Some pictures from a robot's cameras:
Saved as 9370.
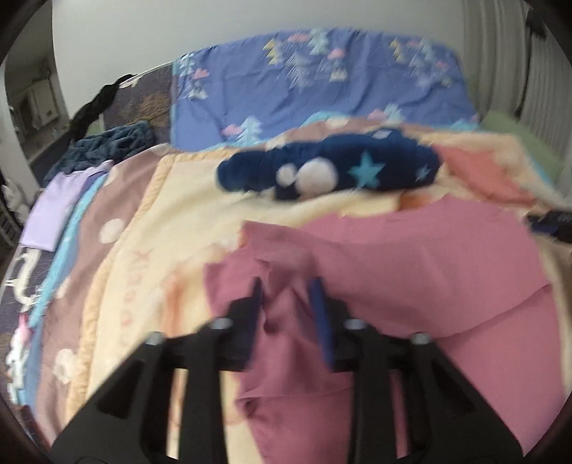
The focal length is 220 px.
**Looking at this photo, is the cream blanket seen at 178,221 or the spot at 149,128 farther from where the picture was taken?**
I think the spot at 149,128.

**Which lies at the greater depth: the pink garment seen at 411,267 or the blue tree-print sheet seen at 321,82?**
The blue tree-print sheet is further.

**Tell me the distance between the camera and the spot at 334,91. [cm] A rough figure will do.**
77cm.

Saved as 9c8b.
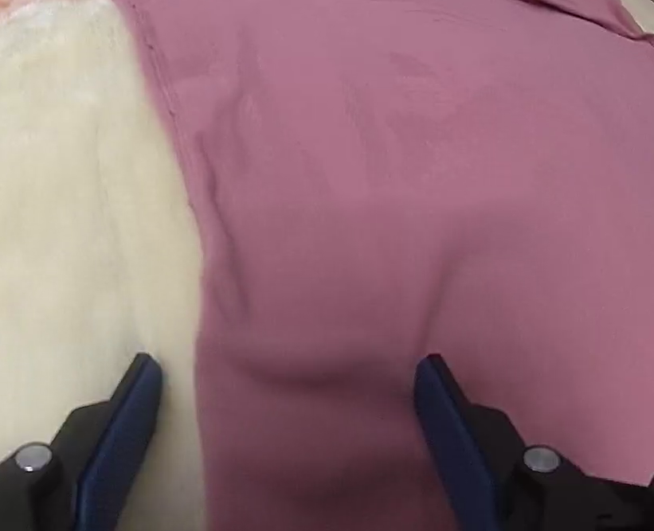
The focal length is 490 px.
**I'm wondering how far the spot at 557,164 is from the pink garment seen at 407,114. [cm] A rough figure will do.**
7cm

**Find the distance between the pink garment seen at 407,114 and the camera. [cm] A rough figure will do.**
18cm or so.

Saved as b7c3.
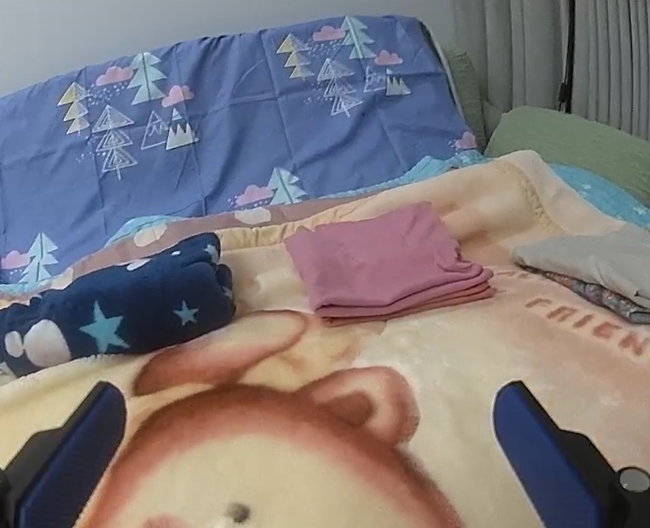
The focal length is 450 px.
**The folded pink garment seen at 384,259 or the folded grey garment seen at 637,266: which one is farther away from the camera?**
the folded pink garment

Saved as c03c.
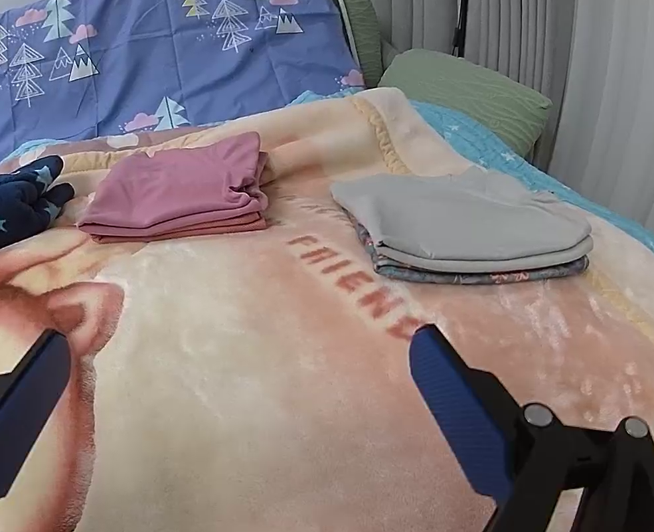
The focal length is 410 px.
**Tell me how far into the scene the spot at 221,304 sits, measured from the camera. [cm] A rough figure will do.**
Close to 33cm.

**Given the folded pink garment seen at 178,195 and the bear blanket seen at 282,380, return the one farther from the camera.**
The folded pink garment sits farther back.

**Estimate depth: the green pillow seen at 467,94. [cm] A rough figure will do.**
Looks like 87cm.

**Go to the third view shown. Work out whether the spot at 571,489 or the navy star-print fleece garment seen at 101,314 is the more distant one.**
the navy star-print fleece garment seen at 101,314

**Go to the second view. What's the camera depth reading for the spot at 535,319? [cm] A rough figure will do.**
Looks like 14cm.

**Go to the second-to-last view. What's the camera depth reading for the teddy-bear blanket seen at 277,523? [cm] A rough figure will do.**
28cm.

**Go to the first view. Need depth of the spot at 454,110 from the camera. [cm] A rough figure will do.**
It's roughly 72cm from the lens.

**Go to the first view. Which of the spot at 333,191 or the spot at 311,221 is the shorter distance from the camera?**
The closer one is the spot at 311,221.

